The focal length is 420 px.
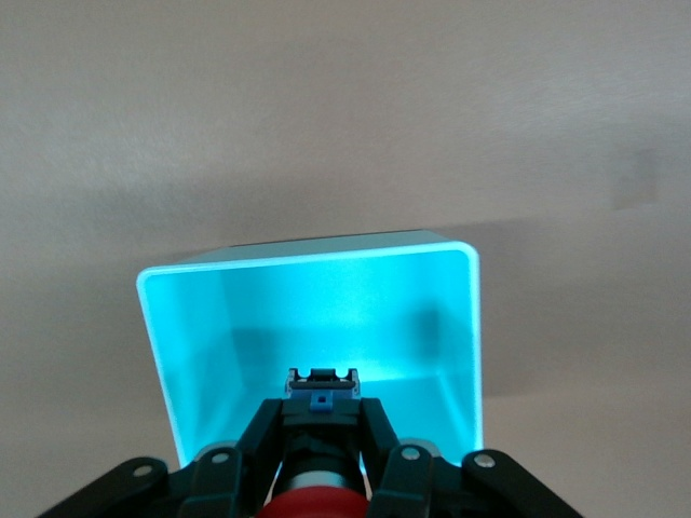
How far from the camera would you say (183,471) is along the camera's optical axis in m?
0.117

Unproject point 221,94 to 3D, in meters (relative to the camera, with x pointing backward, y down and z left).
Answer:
(-0.221, -0.090, 0.068)

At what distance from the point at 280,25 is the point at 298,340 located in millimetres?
173

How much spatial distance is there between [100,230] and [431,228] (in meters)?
0.192

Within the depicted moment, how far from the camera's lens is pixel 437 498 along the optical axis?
0.104 meters

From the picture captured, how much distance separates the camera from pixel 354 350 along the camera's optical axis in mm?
254

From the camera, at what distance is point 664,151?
0.216 meters

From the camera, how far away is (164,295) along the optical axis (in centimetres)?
18.8

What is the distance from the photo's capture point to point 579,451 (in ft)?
0.865

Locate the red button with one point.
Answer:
(314, 504)

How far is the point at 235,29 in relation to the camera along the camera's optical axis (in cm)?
21.3

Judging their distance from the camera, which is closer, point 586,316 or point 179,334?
point 179,334

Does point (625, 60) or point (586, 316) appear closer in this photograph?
point (625, 60)

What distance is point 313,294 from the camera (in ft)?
0.807

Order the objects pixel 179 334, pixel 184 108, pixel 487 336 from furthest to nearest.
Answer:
pixel 487 336 → pixel 184 108 → pixel 179 334

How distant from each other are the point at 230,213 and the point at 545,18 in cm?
19.1

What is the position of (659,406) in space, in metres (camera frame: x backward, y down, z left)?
(-0.253, 0.087, -0.189)

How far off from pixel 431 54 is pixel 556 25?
62 millimetres
